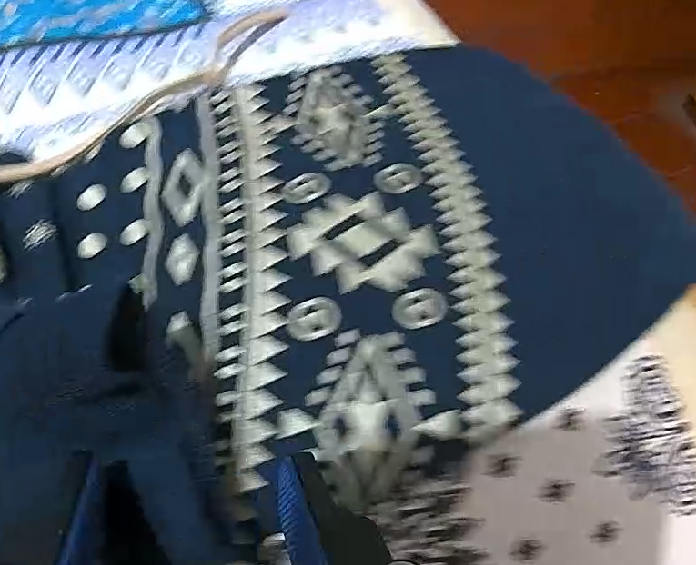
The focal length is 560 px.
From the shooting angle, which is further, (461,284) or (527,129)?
(527,129)

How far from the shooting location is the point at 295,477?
10.2 cm

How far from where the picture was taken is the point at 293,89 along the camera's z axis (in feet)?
0.65

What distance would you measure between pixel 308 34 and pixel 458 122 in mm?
95

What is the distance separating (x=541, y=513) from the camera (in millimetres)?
132

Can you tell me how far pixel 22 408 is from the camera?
0.13 metres

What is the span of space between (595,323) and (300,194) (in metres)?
0.10

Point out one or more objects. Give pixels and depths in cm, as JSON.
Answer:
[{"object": "plain navy cuff", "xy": [165, 485], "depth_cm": 11.9}]

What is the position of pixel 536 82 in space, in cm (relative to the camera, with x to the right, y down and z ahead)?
(8.5, -8.5, 22.2)

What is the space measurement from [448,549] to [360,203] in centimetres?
10.3

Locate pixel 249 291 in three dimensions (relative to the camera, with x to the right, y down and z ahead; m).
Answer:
(-0.028, 0.002, 0.159)

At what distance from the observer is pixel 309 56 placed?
23.6cm

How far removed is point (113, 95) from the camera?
22.1 cm

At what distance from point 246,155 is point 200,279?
1.86 inches

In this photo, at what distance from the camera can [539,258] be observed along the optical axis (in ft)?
0.55

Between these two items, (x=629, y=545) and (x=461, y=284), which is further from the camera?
(x=461, y=284)

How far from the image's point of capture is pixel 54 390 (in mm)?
126

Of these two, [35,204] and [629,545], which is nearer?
[629,545]
